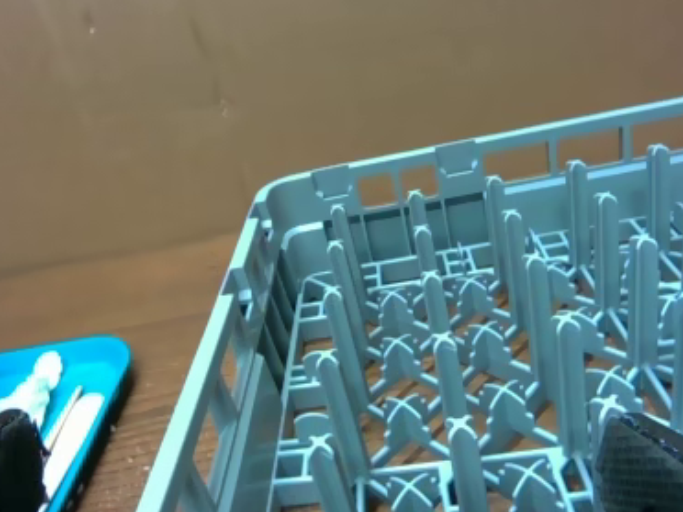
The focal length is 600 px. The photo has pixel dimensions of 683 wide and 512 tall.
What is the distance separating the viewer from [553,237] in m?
0.45

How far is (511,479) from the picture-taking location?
284 mm

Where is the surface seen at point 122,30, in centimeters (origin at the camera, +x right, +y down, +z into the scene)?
(-20.9, -21.5, 54.7)

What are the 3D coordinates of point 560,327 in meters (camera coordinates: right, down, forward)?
(0.093, 0.030, 0.260)

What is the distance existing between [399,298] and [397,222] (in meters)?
0.08

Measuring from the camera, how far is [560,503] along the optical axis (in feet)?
0.87

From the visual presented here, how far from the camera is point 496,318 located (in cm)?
39.7

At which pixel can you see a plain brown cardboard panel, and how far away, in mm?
(105,46), 554 mm

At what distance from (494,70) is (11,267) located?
1.891 ft

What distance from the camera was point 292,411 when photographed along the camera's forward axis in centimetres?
36.7

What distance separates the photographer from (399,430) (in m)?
0.32

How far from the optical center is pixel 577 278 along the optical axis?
0.43 metres

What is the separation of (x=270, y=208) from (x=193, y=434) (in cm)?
22.6

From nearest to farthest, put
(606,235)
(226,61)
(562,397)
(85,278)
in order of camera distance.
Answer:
1. (562,397)
2. (606,235)
3. (226,61)
4. (85,278)

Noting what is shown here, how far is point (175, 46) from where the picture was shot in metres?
0.55

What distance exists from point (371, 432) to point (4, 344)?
1.255 feet

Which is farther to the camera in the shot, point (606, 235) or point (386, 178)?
point (386, 178)

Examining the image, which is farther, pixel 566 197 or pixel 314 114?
pixel 314 114
